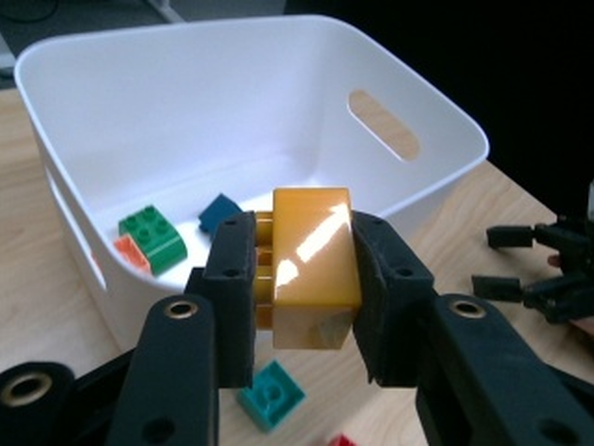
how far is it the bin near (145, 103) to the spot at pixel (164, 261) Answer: approx 12 centimeters
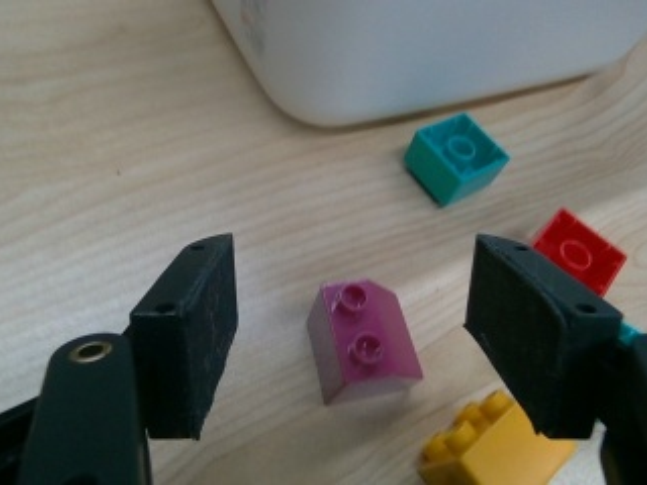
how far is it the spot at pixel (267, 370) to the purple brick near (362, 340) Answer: approx 4 centimeters
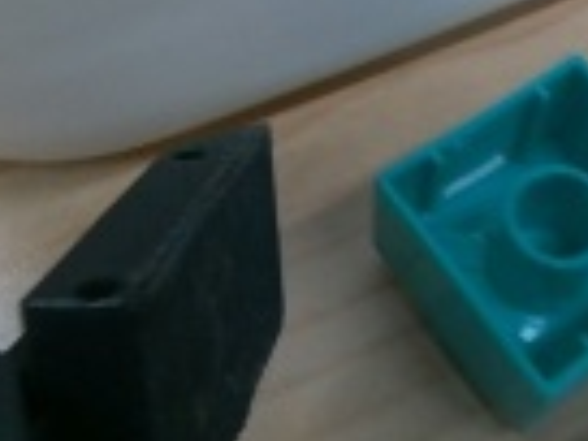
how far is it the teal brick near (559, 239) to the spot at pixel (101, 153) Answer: approx 6 centimeters
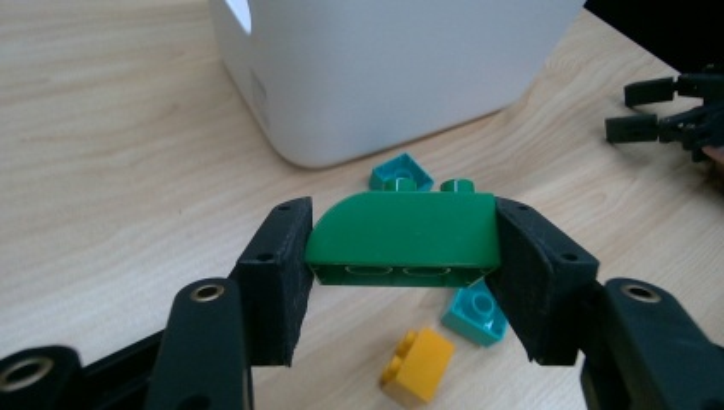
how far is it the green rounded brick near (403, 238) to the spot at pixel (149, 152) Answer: approx 23 centimeters
